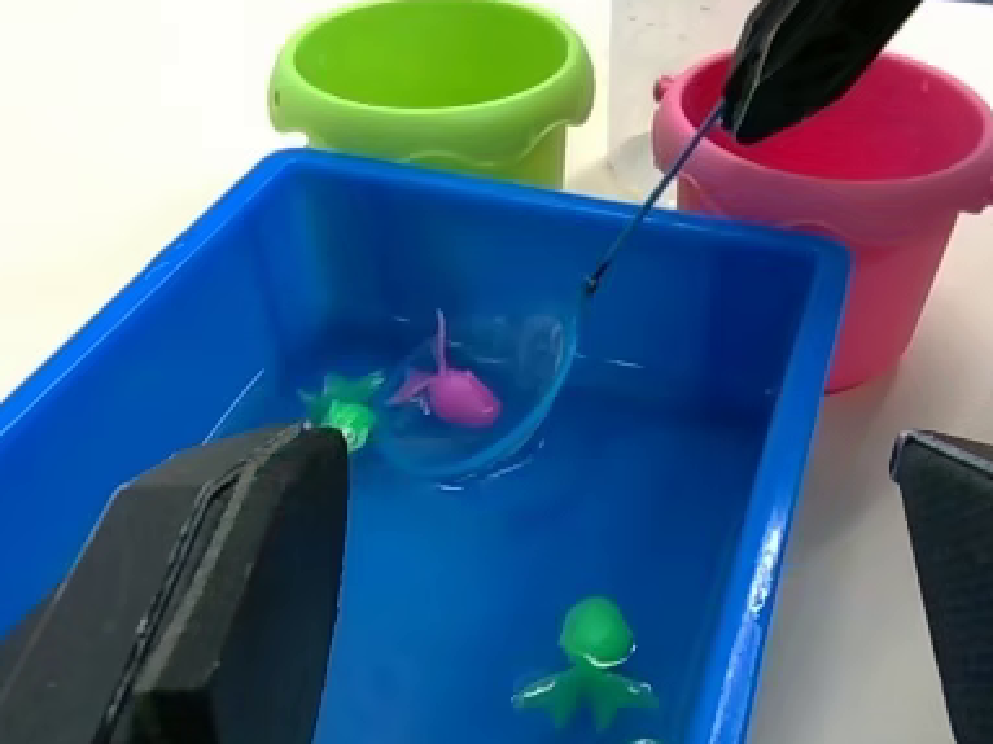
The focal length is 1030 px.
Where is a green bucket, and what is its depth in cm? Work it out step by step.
Pixel: (452, 84)
Opposite edges: (283, 51), (590, 103)
Apparent size = √((590 - 283)² + (103 - 51)²) = 311 px
Actual size ≈ 11.3 cm
Distance = focal length · actual size / apparent size = 1030 · 11.3 / 311 = 37.4 cm
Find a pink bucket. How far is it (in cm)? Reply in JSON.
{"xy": [906, 187], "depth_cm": 29.3}
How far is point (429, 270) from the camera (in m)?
0.33
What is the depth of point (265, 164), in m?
0.34
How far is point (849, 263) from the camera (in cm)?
29.3
